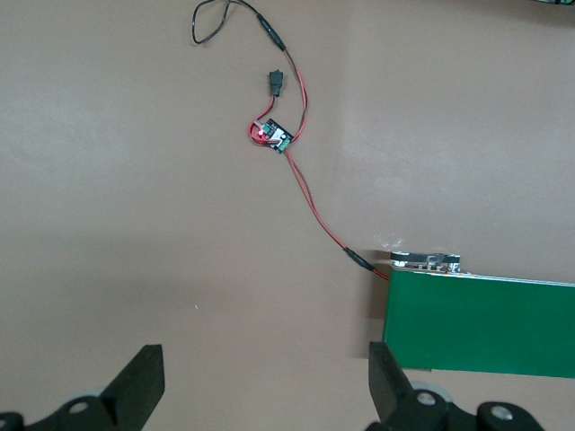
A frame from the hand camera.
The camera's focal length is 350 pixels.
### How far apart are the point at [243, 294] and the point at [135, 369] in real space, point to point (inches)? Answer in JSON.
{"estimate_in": 18.1}

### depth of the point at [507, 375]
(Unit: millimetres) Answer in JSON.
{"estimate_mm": 616}

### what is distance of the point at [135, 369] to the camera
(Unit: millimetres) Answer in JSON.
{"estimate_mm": 126}

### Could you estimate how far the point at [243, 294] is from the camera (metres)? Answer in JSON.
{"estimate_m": 0.581}

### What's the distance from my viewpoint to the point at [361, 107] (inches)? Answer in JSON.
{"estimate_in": 22.3}

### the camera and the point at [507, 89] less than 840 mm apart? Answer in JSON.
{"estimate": true}

